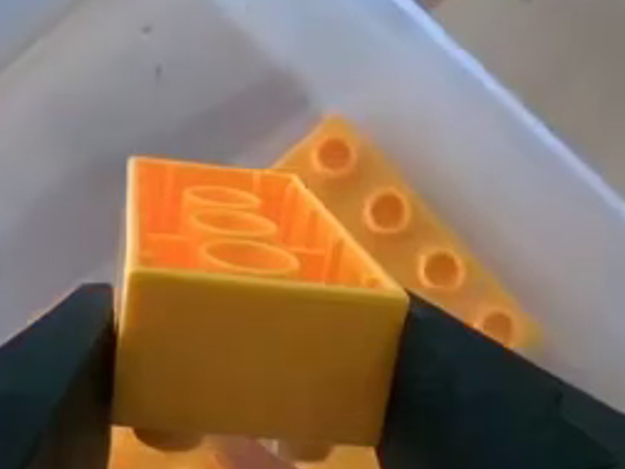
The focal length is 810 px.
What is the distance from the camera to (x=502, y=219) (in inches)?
7.63

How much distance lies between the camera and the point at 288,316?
9.2 cm

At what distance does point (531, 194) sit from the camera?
0.571 ft

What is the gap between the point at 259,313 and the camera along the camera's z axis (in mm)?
91

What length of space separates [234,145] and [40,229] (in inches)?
2.06

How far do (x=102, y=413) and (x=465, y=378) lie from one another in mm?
40

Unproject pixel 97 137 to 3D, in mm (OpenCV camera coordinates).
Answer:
(-54, -24, 195)

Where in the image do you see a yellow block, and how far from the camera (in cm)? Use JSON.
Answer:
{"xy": [259, 308], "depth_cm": 9.1}

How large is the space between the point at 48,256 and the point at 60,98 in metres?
0.041

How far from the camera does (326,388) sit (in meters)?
0.095

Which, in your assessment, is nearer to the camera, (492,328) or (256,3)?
(492,328)

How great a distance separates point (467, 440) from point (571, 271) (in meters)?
0.116

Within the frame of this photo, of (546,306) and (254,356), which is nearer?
(254,356)

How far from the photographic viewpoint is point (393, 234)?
17.3 centimetres

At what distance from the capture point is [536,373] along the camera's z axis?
0.279 feet

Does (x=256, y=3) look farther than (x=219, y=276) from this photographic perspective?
Yes

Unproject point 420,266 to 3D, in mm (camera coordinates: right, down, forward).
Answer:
(21, 6, 172)

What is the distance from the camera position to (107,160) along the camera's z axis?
0.195 meters
